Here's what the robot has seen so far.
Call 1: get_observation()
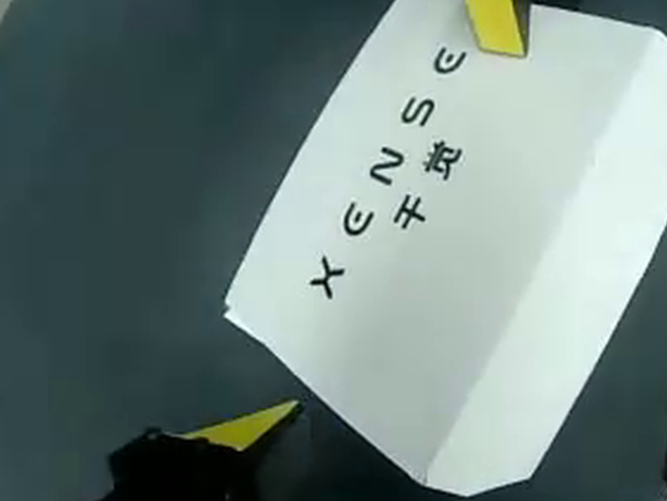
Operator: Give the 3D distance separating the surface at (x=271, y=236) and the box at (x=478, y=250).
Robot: Best guess: 4.4 in.
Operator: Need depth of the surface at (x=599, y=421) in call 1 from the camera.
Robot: The depth is 9.5 in.
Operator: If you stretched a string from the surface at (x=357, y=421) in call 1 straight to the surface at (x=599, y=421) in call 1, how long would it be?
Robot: Straight line: 5.9 in.
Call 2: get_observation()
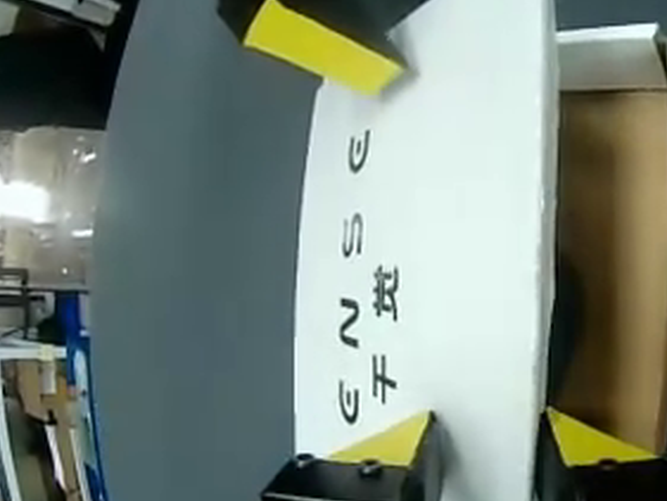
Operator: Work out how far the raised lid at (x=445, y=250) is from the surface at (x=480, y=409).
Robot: Estimated: 1.5 in.
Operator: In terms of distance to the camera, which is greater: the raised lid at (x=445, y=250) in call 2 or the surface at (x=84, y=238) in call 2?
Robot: The surface at (x=84, y=238) in call 2.
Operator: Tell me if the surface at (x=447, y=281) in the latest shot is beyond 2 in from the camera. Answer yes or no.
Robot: yes
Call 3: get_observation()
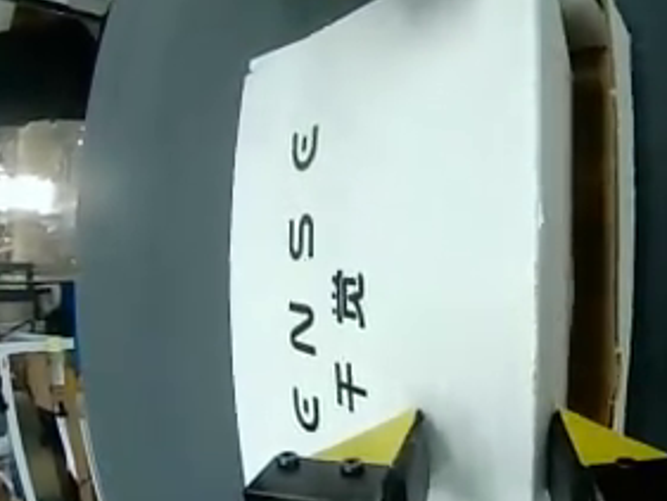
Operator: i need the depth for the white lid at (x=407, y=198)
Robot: Depth: 4.9 in.
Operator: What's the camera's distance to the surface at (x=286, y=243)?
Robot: 6.6 in, roughly.
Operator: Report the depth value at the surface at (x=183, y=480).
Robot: 13.6 in.
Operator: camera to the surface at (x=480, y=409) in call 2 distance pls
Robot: It's 4.2 in away.
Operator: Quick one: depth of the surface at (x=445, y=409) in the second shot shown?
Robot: Depth: 4.6 in.
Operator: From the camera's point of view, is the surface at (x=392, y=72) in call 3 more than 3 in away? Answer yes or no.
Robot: yes
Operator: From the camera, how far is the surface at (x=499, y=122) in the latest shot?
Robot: Estimated at 4.1 in.
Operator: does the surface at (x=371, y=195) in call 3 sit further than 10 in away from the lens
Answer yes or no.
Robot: no
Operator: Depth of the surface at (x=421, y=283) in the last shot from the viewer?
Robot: Approximately 4.8 in.
